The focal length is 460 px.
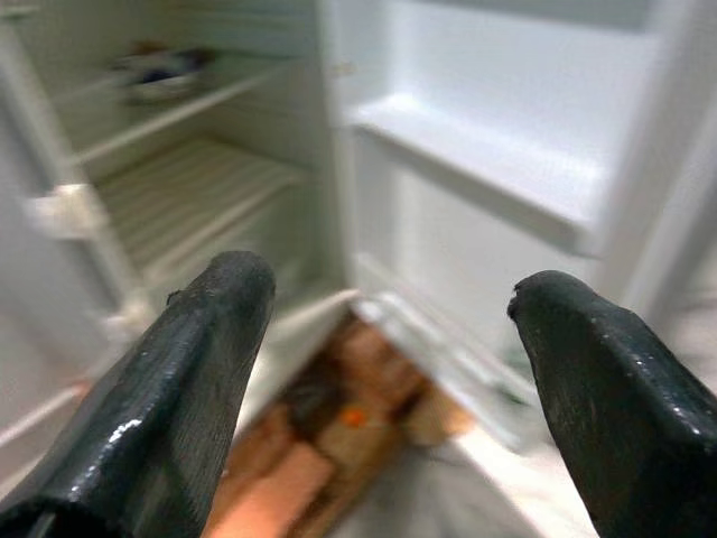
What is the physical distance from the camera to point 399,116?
0.573m

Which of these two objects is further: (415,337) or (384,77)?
(415,337)

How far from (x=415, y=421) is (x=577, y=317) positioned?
0.870 meters

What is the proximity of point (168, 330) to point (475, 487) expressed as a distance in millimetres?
926

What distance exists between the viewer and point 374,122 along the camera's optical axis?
1.880 feet

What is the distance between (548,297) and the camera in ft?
0.304

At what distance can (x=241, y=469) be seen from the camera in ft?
2.488

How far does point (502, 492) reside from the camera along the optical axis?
0.848 meters

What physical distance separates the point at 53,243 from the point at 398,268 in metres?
0.495

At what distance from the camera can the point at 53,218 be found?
35.5 cm

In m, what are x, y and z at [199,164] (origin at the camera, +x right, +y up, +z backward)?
(-0.280, 0.181, -0.798)

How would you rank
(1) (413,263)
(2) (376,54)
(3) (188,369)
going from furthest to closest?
(1) (413,263)
(2) (376,54)
(3) (188,369)

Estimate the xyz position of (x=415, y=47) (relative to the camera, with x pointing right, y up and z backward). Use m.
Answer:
(0.066, 0.255, -0.524)

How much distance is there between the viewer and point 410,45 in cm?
52.7

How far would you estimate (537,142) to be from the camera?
17.93 inches

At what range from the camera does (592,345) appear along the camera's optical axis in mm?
74

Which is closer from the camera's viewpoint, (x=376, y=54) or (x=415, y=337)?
(x=376, y=54)

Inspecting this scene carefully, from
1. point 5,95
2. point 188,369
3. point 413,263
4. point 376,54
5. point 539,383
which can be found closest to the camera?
point 188,369

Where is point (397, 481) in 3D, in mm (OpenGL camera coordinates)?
(76, -420, -882)

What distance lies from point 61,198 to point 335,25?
31.7cm

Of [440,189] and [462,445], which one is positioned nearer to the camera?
[440,189]

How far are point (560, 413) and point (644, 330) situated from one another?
0.023 metres

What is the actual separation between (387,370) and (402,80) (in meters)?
0.513
